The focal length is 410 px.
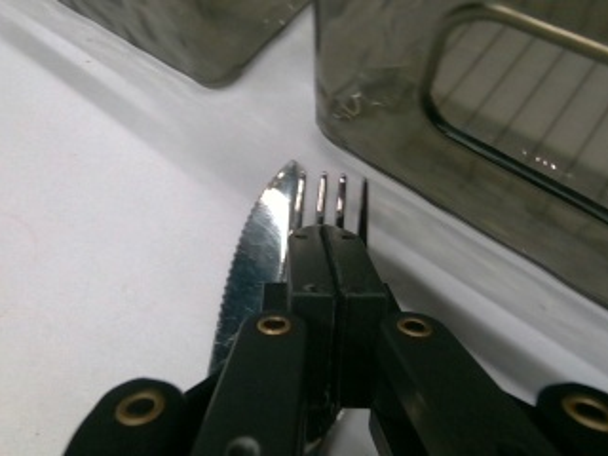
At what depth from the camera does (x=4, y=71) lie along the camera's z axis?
6.35 inches

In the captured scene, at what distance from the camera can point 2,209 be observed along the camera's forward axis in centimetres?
13.3

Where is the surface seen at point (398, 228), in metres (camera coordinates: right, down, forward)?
(0.027, 0.000, 0.121)

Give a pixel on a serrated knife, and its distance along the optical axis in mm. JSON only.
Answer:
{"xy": [257, 257], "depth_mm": 90}

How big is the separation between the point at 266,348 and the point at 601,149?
0.110 meters

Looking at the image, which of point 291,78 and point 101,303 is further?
point 291,78

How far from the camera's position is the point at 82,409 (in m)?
0.105

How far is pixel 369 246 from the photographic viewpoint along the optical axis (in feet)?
0.390

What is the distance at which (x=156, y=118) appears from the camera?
144 millimetres

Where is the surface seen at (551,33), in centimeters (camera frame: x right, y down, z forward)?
(3.8, -3.0, 6.5)

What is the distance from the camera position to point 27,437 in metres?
0.103

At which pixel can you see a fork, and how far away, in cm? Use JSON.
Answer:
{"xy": [341, 202], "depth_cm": 12.1}

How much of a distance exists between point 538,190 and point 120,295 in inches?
4.34

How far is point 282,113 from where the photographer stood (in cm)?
14.1

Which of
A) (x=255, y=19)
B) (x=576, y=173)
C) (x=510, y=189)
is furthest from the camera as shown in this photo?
(x=255, y=19)

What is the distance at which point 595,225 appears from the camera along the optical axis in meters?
0.088

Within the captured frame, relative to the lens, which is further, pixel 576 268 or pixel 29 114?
pixel 29 114

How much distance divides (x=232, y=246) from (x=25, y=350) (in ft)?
0.216

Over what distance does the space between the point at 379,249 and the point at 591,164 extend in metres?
0.062
